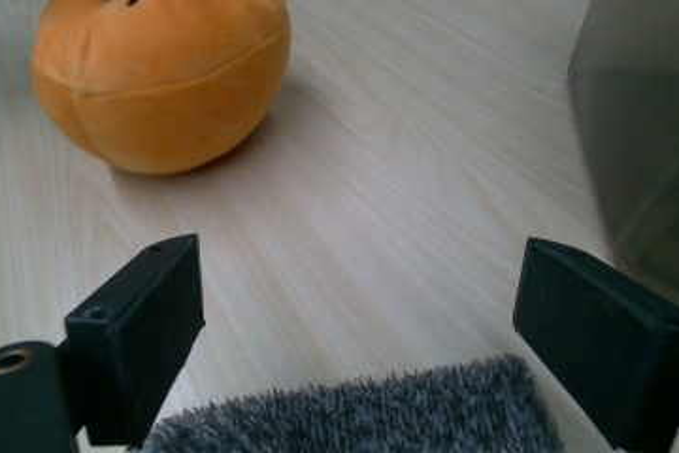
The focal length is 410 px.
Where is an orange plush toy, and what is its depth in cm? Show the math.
Pixel: (159, 70)
Edges: (36, 86), (278, 86)
Apparent span = 278 - 36 = 242 px
Real span: about 11.2 cm
Depth = focal length * real span / apparent span = 410 * 11.2 / 242 = 19.0 cm
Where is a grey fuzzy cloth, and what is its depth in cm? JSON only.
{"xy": [464, 408], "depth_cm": 13.9}
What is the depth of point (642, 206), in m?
0.169
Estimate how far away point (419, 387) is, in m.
0.144
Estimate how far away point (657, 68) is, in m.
0.167
